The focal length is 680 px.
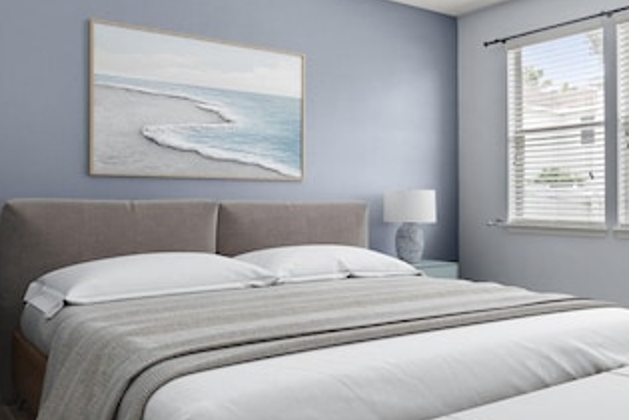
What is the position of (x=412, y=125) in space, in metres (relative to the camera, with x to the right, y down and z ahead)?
(0.75, -0.65, 5.13)

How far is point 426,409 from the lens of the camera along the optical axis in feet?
6.52

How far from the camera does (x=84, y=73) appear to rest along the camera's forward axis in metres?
3.84

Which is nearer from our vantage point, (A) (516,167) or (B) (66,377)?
(B) (66,377)

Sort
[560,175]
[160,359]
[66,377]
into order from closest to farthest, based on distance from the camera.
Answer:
[160,359] → [66,377] → [560,175]

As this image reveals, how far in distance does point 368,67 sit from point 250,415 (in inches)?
140

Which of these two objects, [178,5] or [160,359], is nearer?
[160,359]

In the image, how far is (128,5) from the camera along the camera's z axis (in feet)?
12.9

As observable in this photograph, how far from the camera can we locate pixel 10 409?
11.4ft

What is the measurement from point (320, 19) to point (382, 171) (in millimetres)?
1170

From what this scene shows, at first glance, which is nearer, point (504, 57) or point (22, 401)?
point (22, 401)

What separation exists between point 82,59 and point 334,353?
8.17ft

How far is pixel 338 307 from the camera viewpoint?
9.29 ft

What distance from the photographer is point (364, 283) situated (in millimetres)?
3584

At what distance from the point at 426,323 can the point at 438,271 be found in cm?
221

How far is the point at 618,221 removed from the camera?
420cm

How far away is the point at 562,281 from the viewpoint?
455 cm

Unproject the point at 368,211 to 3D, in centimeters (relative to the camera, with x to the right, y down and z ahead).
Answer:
(39, 0, 482)

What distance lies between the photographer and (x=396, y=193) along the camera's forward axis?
4696 mm

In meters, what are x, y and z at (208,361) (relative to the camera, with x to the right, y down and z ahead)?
(-0.29, 0.42, 1.99)

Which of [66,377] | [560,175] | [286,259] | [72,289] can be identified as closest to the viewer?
[66,377]

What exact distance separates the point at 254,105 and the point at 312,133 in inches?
18.8

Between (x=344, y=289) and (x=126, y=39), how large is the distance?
1.89 m
